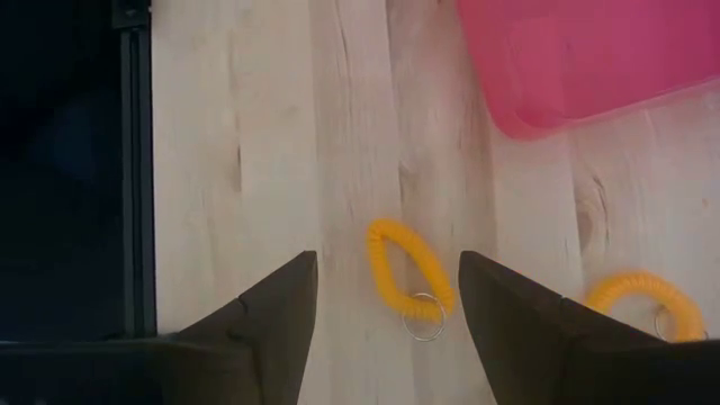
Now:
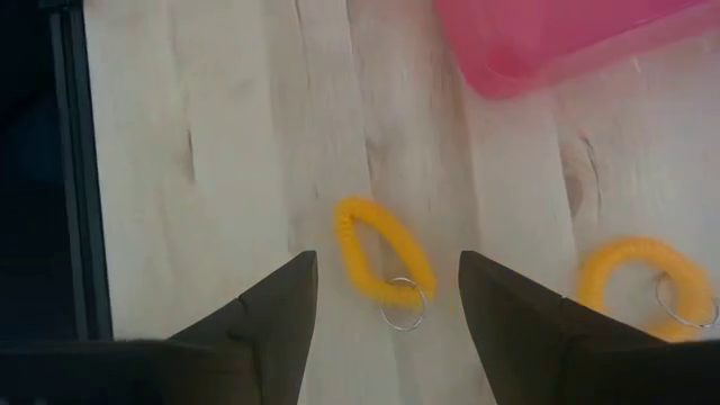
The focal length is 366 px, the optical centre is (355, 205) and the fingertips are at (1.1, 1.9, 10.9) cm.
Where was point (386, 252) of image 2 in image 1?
[411, 269]
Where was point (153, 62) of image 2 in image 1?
[210, 84]
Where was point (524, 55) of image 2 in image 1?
[550, 113]
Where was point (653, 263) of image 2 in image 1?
[652, 297]
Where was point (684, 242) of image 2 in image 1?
[682, 280]
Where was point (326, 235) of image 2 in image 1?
[358, 251]
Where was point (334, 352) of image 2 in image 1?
[358, 357]
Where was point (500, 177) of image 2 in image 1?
[518, 208]
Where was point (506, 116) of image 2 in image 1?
[527, 155]
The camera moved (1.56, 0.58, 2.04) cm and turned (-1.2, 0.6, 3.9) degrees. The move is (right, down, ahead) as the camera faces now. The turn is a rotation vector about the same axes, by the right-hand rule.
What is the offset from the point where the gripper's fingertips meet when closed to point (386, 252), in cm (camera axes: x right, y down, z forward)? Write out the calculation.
Same point in image 1: (411, 269)
Lens distortion: small
Corrected for the turn = (411, 269) rotated by (1.2, -0.6, -3.9) degrees = (411, 257)
Parallax in x = 411 − 386 = 25 px
Pixels from centre = 411 − 355 = 56 px
Depth = (focal length × move right − pixels from centre × move ahead) ÷ parallax = (366 × 1.56 − 56 × 2.04) ÷ 25 = (570.96 − 114.24) ÷ 25 = 456.72 ÷ 25 = 18.3 cm
Right of the camera = (x − centre x) × depth ÷ focal length = (386 − 355) × 18.3 ÷ 366 = 1.6 cm
Down from the camera = (y − centre y) × depth ÷ focal length = (252 − 205) × 18.3 ÷ 366 = 2.4 cm
From the fingertips = (right, down, depth) − fingertips = (1.6, 2.4, 18.3) − (1.1, 1.9, 10.9) = (0.5, 0.5, 7.4) cm
Is that point where the fingertips would close? no
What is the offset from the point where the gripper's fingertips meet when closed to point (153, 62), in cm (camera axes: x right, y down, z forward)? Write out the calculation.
Same point in image 1: (210, 84)
Lens distortion: small
Corrected for the turn = (210, 84) rotated by (1.2, -0.6, -3.9) degrees = (196, 85)
Parallax in x = 196 − 153 = 43 px
Pixels from centre = 196 − 355 = -159 px
Depth = (focal length × move right − pixels from centre × move ahead) ÷ parallax = (366 × 1.56 − (-159) × 2.04) ÷ 43 = (570.96 − (-324.36)) ÷ 43 = 895.32 ÷ 43 = 20.8 cm
Right of the camera = (x − centre x) × depth ÷ focal length = (153 − 355) × 20.8 ÷ 366 = -11.5 cm
Down from the camera = (y − centre y) × depth ÷ focal length = (62 − 205) × 20.8 ÷ 366 = -8.1 cm
From the fingertips = (right, down, depth) − fingertips = (-11.5, -8.1, 20.8) − (1.1, 1.9, 10.9) = (-12.6, -10.0, 9.9) cm
Is that point where the fingertips would close? no
